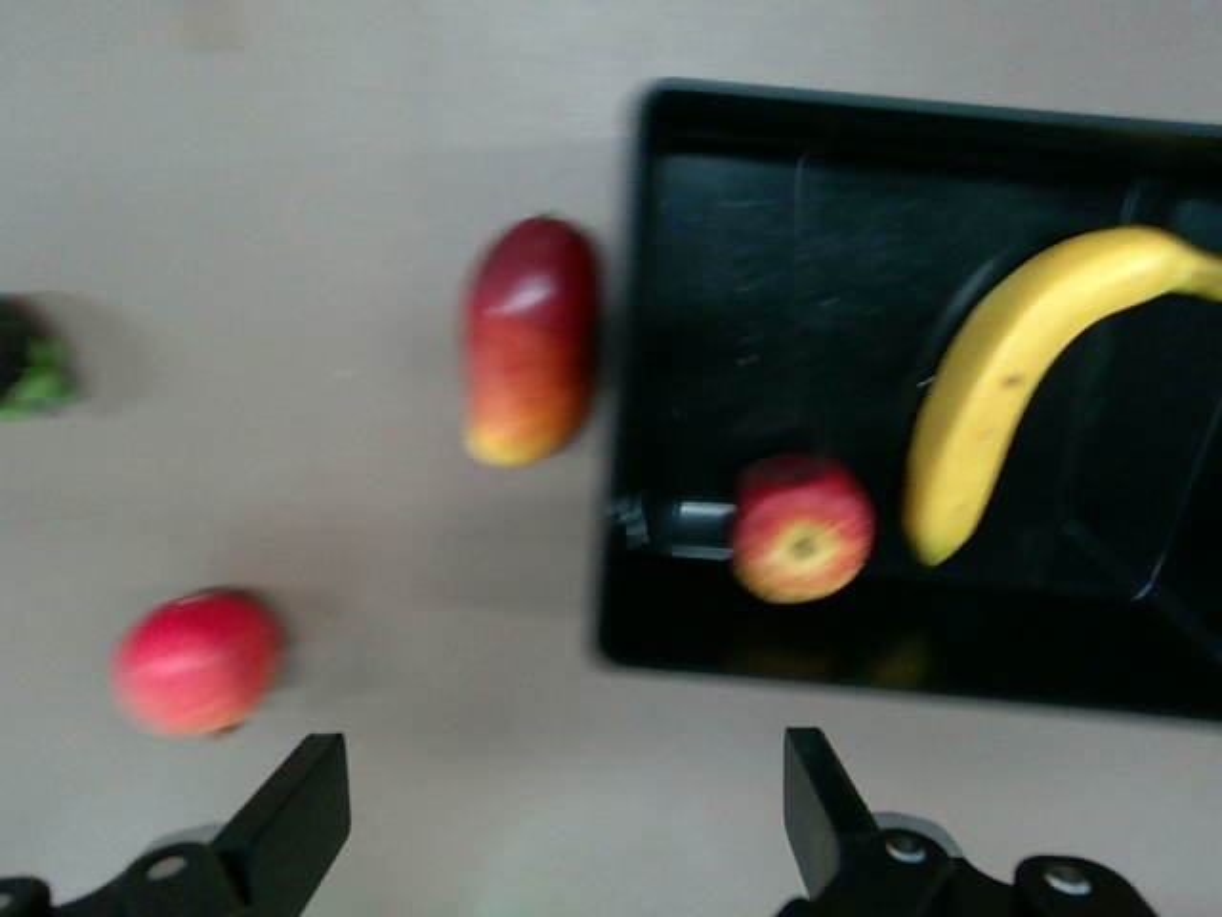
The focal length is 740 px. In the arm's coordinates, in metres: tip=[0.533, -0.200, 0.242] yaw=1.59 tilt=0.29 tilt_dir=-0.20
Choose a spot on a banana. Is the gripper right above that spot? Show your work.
Banana: pixel (1096, 276)
Where the gripper would land: (614, 481)
Gap right in the picture ≈ 0.213 m
Gap up in the picture ≈ 0.073 m
Picture right, in the arm's axes = (cos(yaw), sin(yaw)) = (cos(1.59), sin(1.59)) = (-0.019, 1.000)
Picture up, in the arm's axes = (-sin(yaw), cos(yaw)) = (-1.000, -0.019)
Move = gap right * picture right + gap up * picture up = 0.213 * (-0.019, 1.000) + 0.073 * (-1.000, -0.019) = (-0.077, 0.212) m
Goal = tip + move = (0.533, -0.200) + (-0.077, 0.212) = (0.456, 0.012) m
Length of the move = sqrt((-0.077)^2 + 0.212^2) = 0.226 m
Lined up (within 0.02 m)? 0.226 >= 0.02, so no
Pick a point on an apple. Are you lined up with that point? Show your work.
Apple: pixel (804, 514)
Where the gripper would land: (614, 481)
Gap right in the picture ≈ 0.086 m
Gap up in the picture ≈ -0.031 m
Picture right, in the arm's axes = (cos(yaw), sin(yaw)) = (cos(1.59), sin(1.59)) = (-0.019, 1.000)
Picture up, in the arm's axes = (-sin(yaw), cos(yaw)) = (-1.000, -0.019)
Move = gap right * picture right + gap up * picture up = 0.086 * (-0.019, 1.000) + (-0.031) * (-1.000, -0.019) = (0.029, 0.087) m
Goal = tip + move = (0.533, -0.200) + (0.029, 0.087) = (0.562, -0.113) m
Length of the move = sqrt(0.029^2 + 0.087^2) = 0.092 m
Lined up (within 0.02 m)? 0.092 >= 0.02, so no
